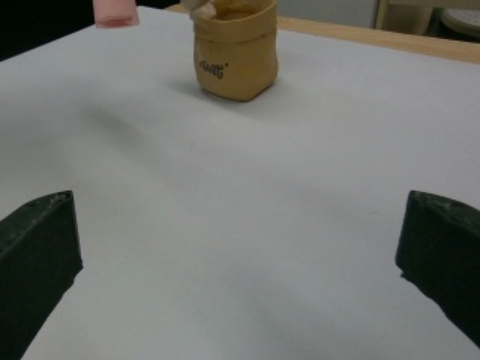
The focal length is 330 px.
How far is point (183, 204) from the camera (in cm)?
22.9
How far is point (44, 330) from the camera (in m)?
0.176
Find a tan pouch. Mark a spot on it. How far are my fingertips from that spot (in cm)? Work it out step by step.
Where the fingertips would meet: at (233, 198), depth ≈ 11.2 cm
Tan pouch: at (236, 36), depth ≈ 27.6 cm
Ahead = object depth − fingertip depth = 27.6 − 11.2 = 16.4 cm
Right of the fingertips ≈ 1.5 cm
Down from the fingertips ≈ -12.8 cm
Straight-line distance = √(ahead² + right² + down²) = √(16.4² + 1.5² + (-12.8)²) = 20.9 cm
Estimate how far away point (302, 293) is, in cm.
16.7
